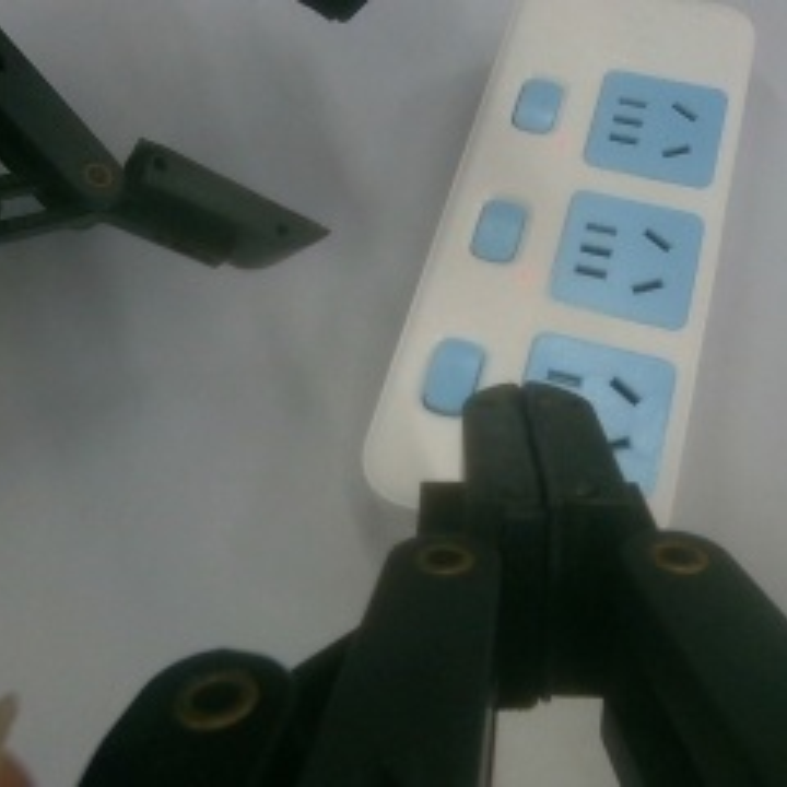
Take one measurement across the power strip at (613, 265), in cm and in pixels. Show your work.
Real size: about 7.0 cm
Edges: (437, 233), (711, 283)
Size in pixels = sqrt((711 - 437)^2 + (283 - 233)^2) = 279 px
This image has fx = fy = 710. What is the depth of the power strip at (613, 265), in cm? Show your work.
Depth = focal length * real size / size in pixels = 710 * 7.0 / 279 = 17.8 cm
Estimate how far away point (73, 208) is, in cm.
13.1
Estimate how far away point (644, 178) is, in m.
0.185
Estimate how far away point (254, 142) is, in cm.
22.9
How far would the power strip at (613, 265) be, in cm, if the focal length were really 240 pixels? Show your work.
Depth = focal length * real size / size in pixels = 240 * 7.0 / 279 = 6.0 cm
